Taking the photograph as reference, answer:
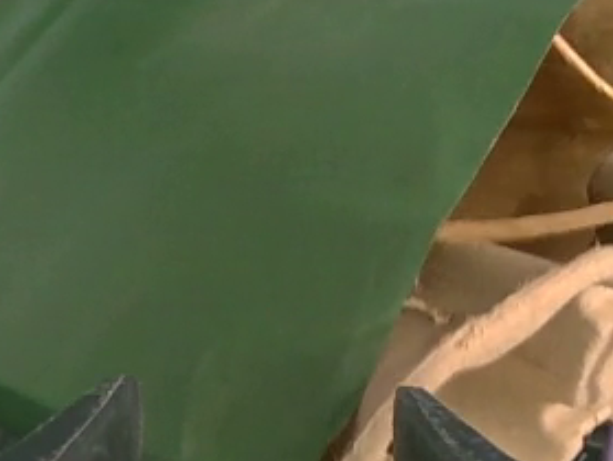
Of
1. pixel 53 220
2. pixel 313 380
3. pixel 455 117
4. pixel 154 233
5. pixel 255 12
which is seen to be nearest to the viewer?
pixel 313 380

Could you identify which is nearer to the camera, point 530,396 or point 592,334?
point 592,334

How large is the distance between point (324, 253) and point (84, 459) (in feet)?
0.342

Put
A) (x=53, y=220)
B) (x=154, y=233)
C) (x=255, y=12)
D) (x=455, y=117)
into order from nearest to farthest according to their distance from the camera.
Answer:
(x=455, y=117) → (x=154, y=233) → (x=53, y=220) → (x=255, y=12)

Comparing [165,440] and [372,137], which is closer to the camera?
[165,440]

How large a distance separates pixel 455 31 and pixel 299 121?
0.048 meters

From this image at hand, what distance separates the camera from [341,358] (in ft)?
0.593

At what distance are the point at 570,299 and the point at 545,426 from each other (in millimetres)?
47

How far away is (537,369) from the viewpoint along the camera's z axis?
0.235 meters

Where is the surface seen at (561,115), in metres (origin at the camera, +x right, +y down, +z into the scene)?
(0.087, -0.039, 0.303)

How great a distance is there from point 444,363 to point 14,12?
279 millimetres

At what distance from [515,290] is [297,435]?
57mm

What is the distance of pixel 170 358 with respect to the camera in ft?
0.668

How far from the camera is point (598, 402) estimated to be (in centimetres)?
23.9

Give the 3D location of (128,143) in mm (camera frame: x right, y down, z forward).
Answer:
(-55, -27, 268)

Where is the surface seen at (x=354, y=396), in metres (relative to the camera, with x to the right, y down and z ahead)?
(0.010, 0.034, 0.174)

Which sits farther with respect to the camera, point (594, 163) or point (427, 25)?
point (594, 163)

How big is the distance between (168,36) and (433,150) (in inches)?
5.15

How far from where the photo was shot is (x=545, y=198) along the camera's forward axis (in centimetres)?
29.2

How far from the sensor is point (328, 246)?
0.662ft

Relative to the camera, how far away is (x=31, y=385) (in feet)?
0.729

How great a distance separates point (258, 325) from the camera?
197 mm

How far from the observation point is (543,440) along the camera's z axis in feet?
0.786
